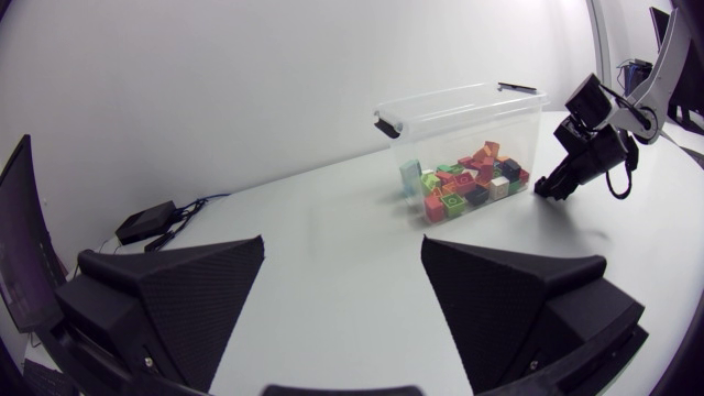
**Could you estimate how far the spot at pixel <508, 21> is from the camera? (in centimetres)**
60.3

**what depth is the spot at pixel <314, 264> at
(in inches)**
14.5

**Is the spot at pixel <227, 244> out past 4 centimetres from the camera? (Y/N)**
Y.

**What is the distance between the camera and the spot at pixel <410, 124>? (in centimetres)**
28.3

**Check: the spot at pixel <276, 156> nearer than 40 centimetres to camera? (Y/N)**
N.

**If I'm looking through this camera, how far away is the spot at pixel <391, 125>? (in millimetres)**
344

